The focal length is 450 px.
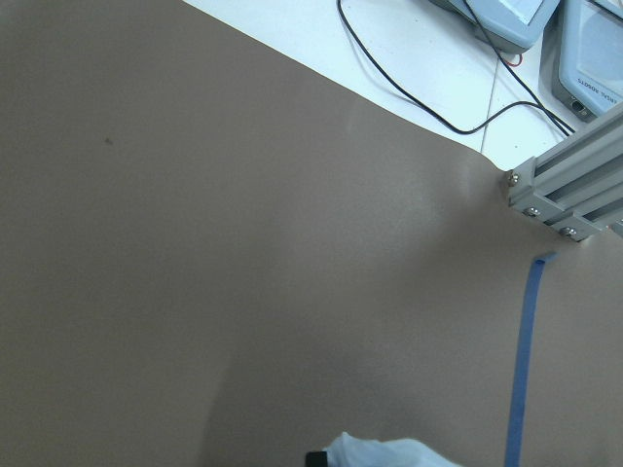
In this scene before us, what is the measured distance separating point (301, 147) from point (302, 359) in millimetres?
128

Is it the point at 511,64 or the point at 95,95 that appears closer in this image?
the point at 95,95

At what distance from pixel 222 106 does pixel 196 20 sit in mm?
66

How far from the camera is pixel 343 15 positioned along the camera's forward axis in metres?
0.49

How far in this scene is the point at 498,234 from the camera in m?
0.31

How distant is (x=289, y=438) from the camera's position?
0.22m

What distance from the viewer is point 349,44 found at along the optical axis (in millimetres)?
478

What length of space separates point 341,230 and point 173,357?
0.382ft

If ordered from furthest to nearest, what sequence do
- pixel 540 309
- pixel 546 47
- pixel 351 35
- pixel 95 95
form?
pixel 546 47 → pixel 351 35 → pixel 540 309 → pixel 95 95

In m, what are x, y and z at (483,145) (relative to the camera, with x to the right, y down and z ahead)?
(0.186, -0.099, 0.491)

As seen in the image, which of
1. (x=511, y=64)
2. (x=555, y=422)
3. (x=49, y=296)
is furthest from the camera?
(x=511, y=64)

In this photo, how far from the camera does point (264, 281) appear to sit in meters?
0.24

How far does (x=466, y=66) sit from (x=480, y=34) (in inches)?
2.35

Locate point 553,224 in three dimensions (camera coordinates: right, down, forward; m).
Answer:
(0.171, -0.008, 0.321)

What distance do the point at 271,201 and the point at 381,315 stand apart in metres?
0.09

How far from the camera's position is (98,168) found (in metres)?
0.23

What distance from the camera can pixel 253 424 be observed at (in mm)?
214

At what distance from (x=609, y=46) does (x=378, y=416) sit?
2.085 feet

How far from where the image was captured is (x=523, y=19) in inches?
21.75

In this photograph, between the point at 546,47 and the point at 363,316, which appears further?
the point at 546,47

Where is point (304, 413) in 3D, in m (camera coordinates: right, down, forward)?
(-0.004, 0.088, 0.223)

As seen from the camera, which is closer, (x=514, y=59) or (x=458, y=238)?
(x=458, y=238)

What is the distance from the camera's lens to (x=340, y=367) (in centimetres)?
23.8
